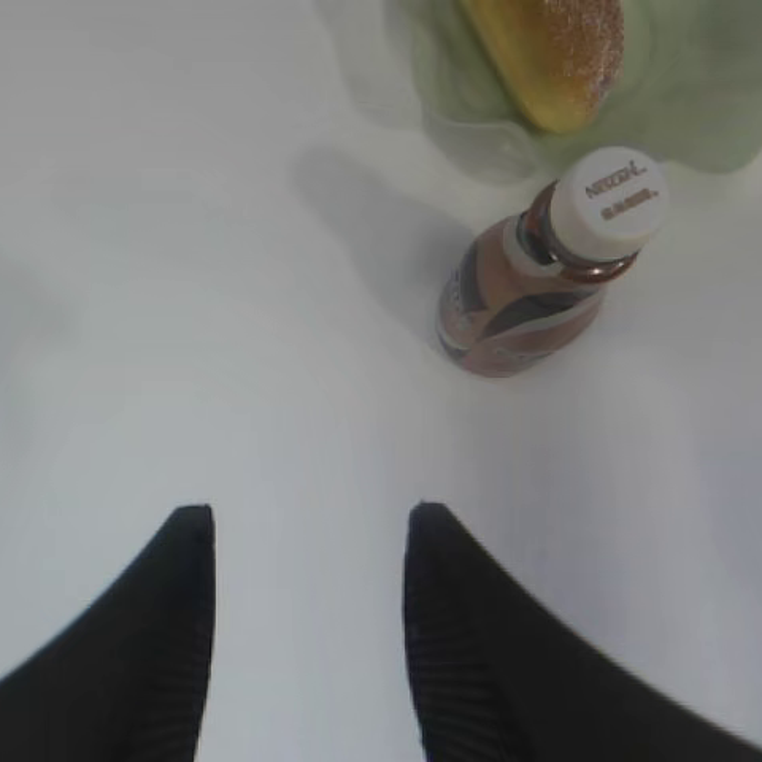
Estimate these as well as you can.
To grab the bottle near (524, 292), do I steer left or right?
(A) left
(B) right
B
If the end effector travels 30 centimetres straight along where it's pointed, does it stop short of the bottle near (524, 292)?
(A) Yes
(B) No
B
